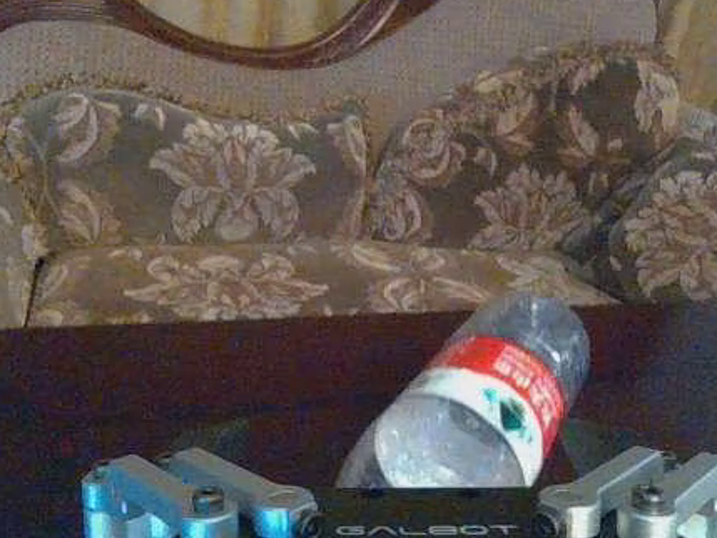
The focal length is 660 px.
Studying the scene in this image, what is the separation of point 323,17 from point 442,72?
1.908ft

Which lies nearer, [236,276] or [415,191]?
[236,276]

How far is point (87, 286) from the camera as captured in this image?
1058 mm

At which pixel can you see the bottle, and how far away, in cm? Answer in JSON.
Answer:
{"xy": [478, 401], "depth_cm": 24.7}

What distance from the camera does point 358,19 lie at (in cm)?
149.1

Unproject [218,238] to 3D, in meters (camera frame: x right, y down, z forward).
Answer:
(-0.265, -0.058, 1.254)

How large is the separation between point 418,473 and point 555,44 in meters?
1.490

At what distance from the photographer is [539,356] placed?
284mm

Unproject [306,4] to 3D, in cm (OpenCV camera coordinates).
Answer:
(-14.8, -76.3, 190.5)

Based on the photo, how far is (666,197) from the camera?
123.8 centimetres

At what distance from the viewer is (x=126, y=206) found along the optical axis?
117.8cm

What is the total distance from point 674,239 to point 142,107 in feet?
3.283

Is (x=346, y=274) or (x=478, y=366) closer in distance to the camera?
(x=478, y=366)

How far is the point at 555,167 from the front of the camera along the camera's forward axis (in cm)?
145.0

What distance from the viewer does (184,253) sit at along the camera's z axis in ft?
3.913

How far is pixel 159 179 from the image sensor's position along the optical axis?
3.913ft

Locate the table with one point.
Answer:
(37, 405)

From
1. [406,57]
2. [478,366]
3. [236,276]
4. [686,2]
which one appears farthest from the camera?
[686,2]

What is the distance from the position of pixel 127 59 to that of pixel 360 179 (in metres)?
0.519
